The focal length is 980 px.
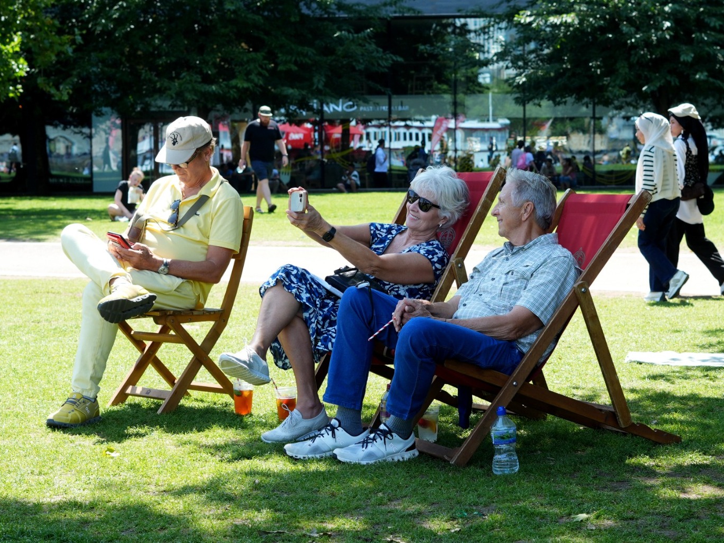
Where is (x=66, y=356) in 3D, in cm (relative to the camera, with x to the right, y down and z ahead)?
(-199, 57, 658)

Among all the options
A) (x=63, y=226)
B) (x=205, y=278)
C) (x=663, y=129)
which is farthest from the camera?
(x=63, y=226)

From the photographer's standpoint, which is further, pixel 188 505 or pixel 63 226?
pixel 63 226

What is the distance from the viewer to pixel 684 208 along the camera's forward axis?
9.16 meters

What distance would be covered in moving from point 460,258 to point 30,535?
7.96 feet

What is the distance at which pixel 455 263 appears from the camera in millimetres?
4779

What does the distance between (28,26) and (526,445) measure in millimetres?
18849

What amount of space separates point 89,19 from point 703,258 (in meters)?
24.2

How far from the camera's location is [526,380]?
4282 millimetres

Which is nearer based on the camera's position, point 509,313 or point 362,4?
point 509,313

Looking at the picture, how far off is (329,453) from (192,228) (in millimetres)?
1552

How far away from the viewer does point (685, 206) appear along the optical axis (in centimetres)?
916

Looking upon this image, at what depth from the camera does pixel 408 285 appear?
4.85m

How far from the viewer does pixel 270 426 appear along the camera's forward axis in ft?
16.2

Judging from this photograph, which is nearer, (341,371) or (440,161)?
(341,371)

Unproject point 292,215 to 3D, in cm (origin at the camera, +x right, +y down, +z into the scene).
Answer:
(-32, -26, 453)

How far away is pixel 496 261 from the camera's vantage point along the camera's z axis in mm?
4587

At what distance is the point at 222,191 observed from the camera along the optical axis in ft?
17.2

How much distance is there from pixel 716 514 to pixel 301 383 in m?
1.97

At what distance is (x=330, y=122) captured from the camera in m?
33.0

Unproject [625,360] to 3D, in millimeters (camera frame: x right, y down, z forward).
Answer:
(1697, 574, 6281)

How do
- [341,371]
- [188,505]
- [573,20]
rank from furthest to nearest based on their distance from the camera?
1. [573,20]
2. [341,371]
3. [188,505]

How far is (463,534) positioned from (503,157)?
3013cm
